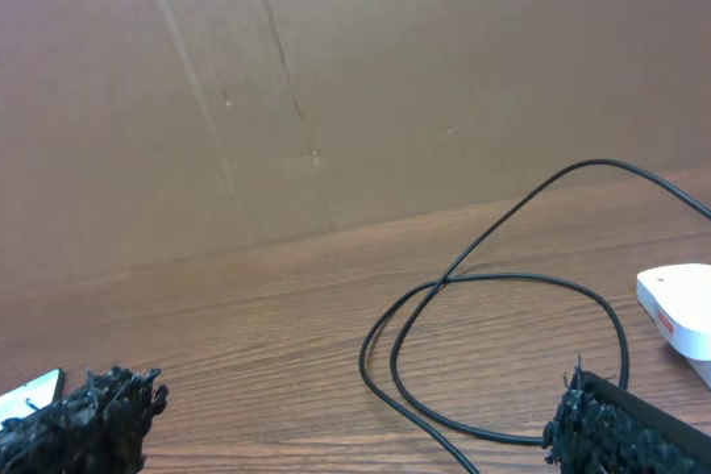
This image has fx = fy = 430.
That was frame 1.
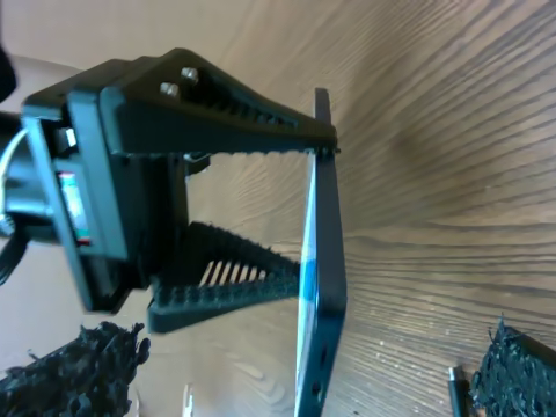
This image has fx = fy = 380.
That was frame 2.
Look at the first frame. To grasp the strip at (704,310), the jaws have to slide right.
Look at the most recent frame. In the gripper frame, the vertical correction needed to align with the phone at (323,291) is 1.7 centimetres up.
